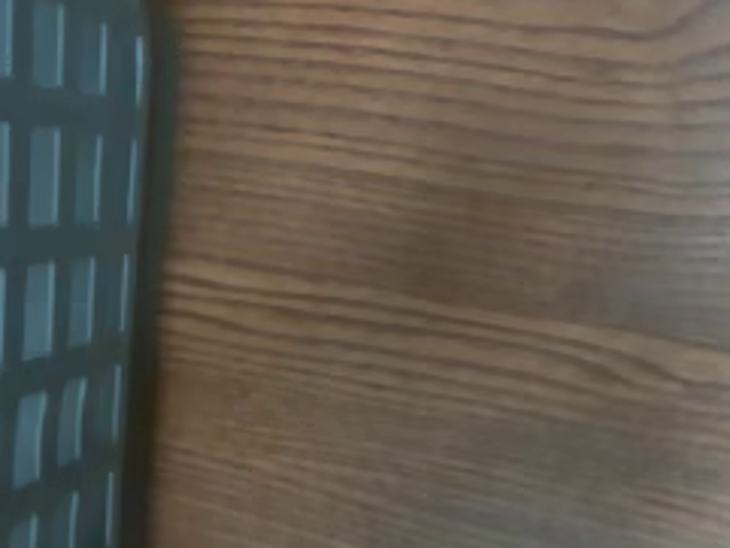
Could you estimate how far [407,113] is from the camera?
0.344m

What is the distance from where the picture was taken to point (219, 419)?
1.230ft

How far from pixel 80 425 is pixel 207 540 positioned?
0.293 feet

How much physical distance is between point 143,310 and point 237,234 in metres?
0.043

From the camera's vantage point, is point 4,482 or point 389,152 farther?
point 389,152

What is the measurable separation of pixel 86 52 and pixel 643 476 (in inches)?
8.52

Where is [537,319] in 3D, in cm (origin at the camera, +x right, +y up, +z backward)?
(6.0, -1.6, -33.3)

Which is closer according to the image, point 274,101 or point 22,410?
point 22,410

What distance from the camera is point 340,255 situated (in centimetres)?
35.5

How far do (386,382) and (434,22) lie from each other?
0.125 m

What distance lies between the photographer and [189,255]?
0.375 metres

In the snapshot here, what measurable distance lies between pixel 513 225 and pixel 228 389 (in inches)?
4.82

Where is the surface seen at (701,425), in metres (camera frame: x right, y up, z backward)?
(0.113, -0.051, -0.315)

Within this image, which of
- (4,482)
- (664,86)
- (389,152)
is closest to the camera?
(4,482)

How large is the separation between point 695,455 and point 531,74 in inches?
5.49

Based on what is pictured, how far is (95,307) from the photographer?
315 mm

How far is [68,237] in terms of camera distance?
0.295 meters

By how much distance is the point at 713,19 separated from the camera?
0.308 metres

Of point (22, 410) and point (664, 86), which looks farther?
point (664, 86)

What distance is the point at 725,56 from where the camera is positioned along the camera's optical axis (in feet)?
1.008

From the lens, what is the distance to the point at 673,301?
0.316 meters

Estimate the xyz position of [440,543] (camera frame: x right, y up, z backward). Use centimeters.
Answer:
(2.8, -9.7, -34.9)

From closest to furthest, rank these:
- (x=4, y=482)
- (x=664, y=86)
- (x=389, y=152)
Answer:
1. (x=4, y=482)
2. (x=664, y=86)
3. (x=389, y=152)
